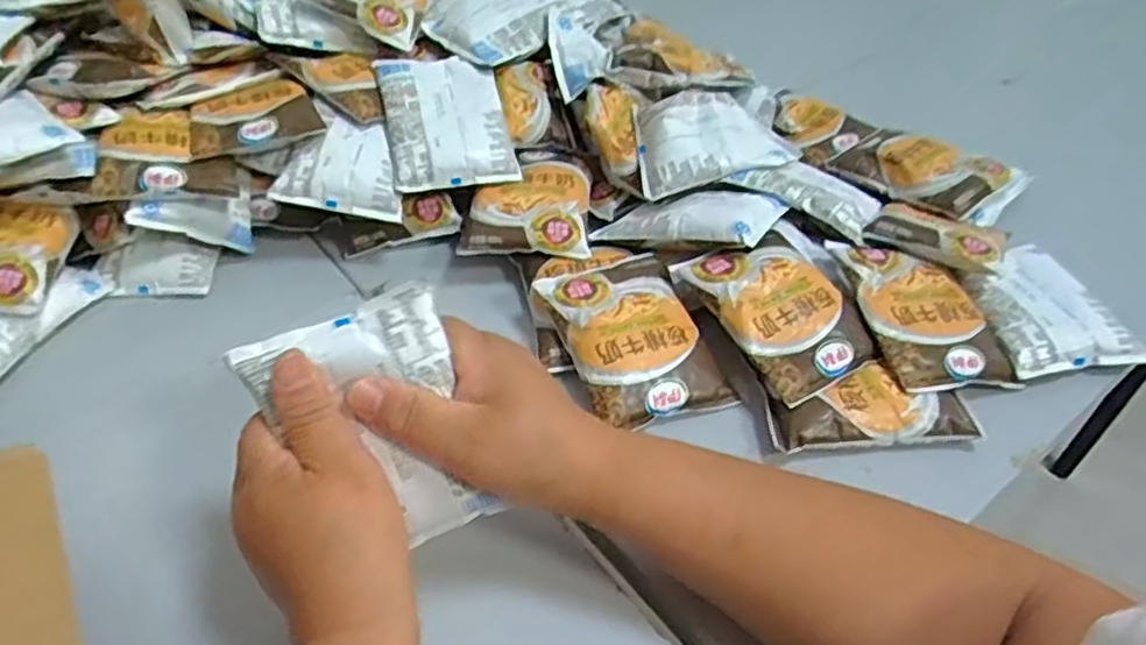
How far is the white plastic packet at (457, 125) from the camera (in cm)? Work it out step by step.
Endpoints: (436, 60), (460, 187)
Real span ≈ 10.3 cm
Span in pixels = √((460 − 436)² + (187 − 60)²) = 129 px
Focal length ≈ 760 px
Distance from the camera = focal length × real span / span in pixels = 760 × 10.3 / 129 = 60.7 cm
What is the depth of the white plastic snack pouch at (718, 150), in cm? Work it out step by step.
Endpoints: (642, 194), (797, 150)
Real span ≈ 12.7 cm
Span in pixels = √((797 − 642)² + (194 − 150)²) = 161 px
Distance from the camera = focal length × real span / span in pixels = 760 × 12.7 / 161 = 60.0 cm
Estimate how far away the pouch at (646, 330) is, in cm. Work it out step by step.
Endpoints: (531, 280), (738, 402)
Real span ≈ 16.1 cm
Span in pixels = √((738 − 531)² + (402 − 280)²) = 240 px
Distance from the camera = focal length × real span / span in pixels = 760 × 16.1 / 240 = 51.0 cm
